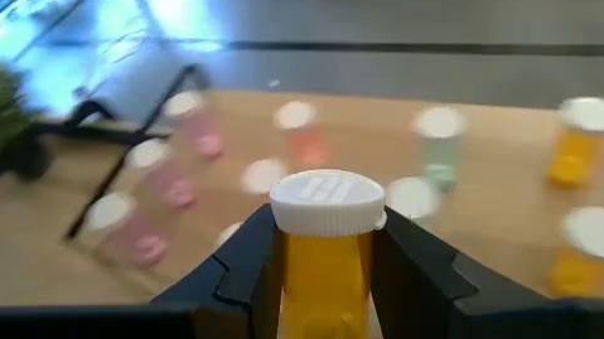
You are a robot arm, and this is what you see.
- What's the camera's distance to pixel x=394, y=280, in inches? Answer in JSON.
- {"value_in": 3.3}
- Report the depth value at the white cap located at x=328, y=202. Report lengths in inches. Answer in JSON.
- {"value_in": 3.3}
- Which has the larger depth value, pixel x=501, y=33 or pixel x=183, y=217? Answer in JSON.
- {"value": "pixel x=501, y=33"}
